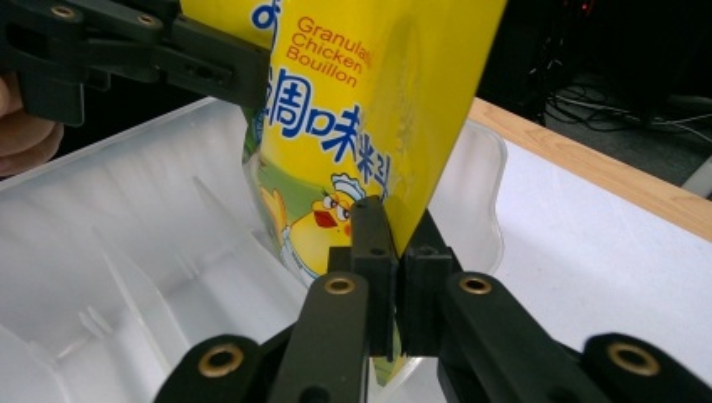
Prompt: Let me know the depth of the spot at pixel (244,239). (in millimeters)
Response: Around 224 millimeters.

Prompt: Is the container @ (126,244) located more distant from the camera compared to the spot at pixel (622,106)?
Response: No.

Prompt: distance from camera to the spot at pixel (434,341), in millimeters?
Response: Around 78 millimeters.

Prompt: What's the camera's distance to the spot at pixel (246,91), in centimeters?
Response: Around 13.1 centimeters.

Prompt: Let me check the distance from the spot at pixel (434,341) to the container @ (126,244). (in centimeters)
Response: Around 16.7 centimeters.

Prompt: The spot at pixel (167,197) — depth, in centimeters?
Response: Around 18.5 centimeters.

